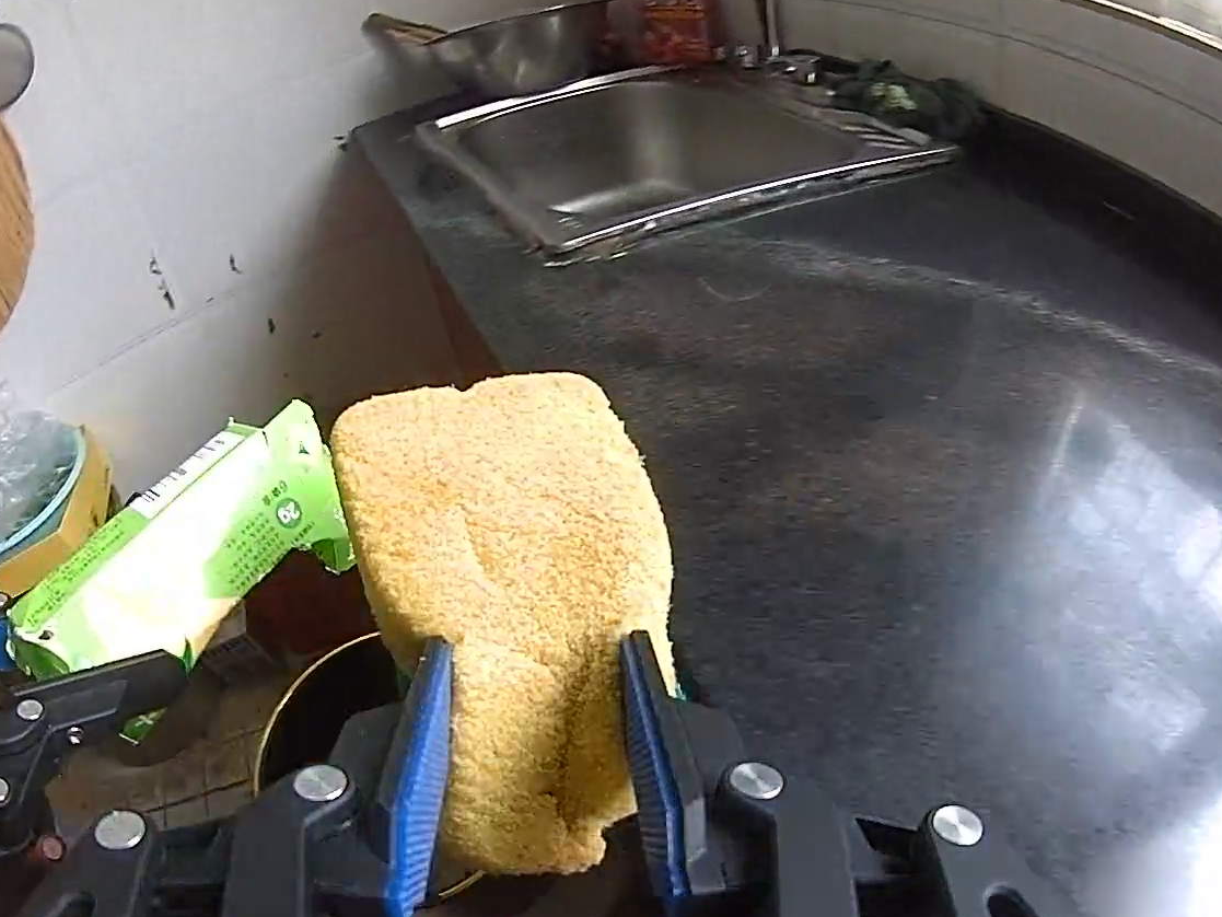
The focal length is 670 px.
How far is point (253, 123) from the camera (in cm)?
81.9
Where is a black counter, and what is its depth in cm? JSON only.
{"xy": [918, 432], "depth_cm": 24.7}
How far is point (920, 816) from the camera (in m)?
0.15
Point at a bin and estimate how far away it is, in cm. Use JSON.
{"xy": [327, 706], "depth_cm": 56.5}
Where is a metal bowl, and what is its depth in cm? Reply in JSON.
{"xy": [524, 38], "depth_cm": 68.8}
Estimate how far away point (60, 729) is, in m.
0.12
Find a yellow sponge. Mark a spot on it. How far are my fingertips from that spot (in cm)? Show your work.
Where the fingertips would meet: at (546, 677), depth ≈ 12.9 cm
Yellow sponge: at (513, 564), depth ≈ 12.8 cm
Ahead = object depth − fingertip depth = 12.8 − 12.9 = -0.1 cm
Right of the fingertips ≈ -0.6 cm
Down from the fingertips ≈ -2.3 cm
Straight-line distance = √(ahead² + right² + down²) = √((-0.1)² + (-0.6)² + (-2.3)²) = 2.4 cm
